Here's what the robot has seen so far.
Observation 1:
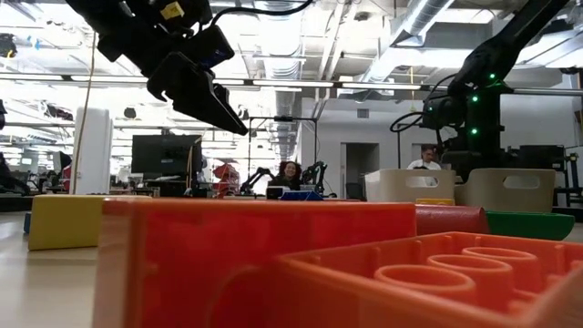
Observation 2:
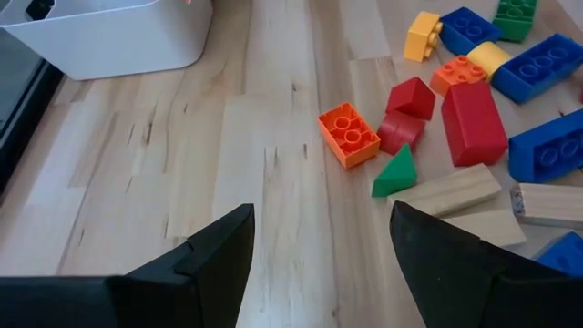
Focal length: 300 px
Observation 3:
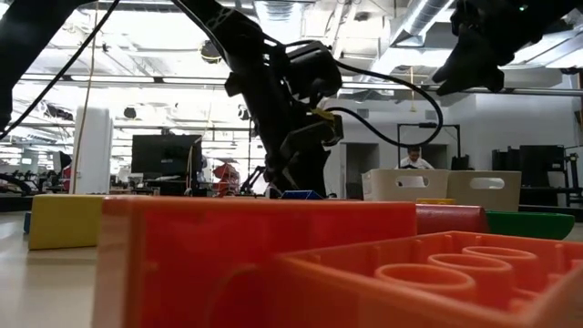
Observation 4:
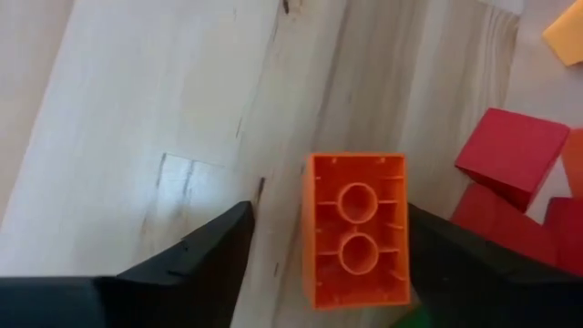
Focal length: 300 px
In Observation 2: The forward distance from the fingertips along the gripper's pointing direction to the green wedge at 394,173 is 4 inches.
